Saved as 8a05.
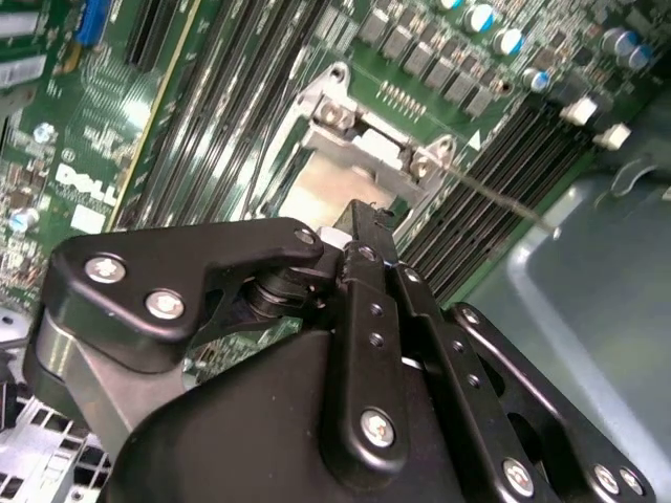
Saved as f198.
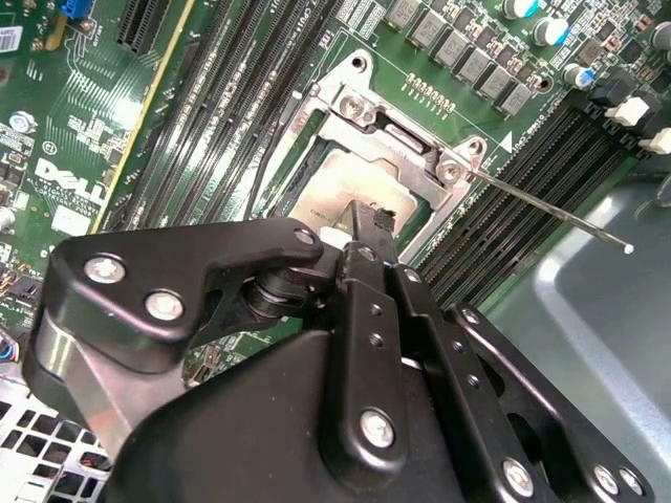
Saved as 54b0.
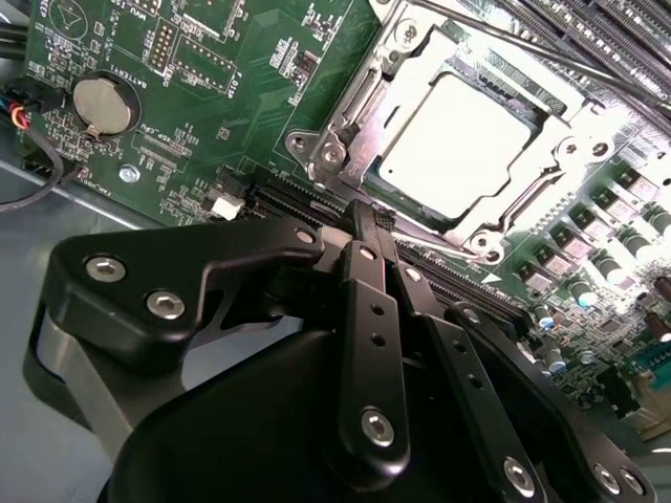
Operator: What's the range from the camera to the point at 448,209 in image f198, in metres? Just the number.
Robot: 0.17
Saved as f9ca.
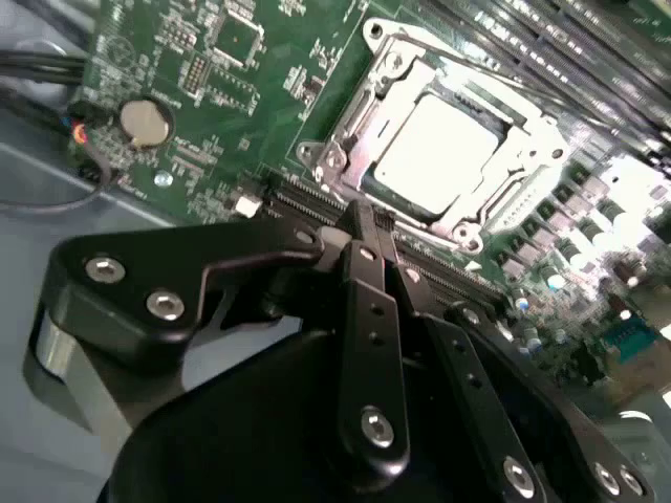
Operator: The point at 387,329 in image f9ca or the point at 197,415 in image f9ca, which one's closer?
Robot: point at 197,415 in image f9ca
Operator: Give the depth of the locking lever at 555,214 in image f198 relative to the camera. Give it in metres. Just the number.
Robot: 0.12
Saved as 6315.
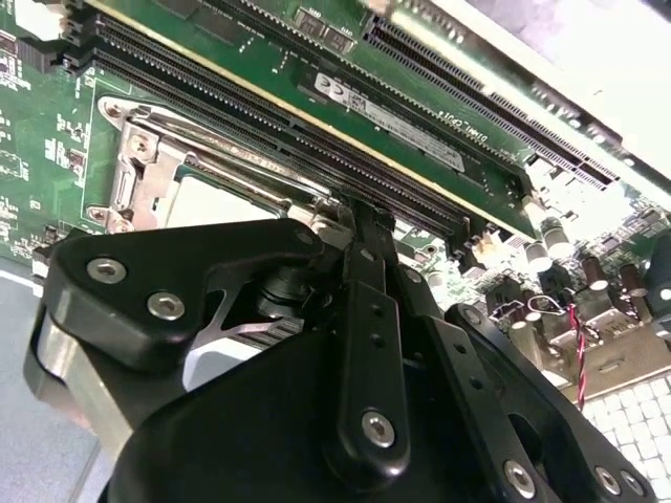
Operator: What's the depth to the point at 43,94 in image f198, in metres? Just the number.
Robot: 0.15
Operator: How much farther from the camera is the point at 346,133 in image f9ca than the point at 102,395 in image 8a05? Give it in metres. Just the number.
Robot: 0.11
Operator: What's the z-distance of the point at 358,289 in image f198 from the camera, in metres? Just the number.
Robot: 0.10
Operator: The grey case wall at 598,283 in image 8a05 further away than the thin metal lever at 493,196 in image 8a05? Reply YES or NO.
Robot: NO
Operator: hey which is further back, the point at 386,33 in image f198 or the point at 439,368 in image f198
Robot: point at 386,33 in image f198
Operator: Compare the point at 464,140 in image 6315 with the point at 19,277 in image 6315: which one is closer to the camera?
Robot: point at 464,140 in image 6315
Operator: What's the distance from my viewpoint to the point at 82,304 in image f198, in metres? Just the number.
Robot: 0.06
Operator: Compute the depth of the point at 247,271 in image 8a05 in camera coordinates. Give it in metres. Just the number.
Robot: 0.10
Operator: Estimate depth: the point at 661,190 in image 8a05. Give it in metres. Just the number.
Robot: 0.16
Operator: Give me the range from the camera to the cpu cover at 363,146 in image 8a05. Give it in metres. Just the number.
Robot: 0.17
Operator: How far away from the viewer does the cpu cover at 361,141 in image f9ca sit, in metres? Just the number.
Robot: 0.17
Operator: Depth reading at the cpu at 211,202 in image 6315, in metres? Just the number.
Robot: 0.15
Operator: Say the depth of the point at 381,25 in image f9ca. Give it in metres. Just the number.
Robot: 0.16
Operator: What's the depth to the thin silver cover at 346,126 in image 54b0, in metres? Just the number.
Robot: 0.14
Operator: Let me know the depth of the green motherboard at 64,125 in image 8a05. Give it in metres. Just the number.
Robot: 0.17
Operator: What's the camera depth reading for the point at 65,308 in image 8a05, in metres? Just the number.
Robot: 0.07
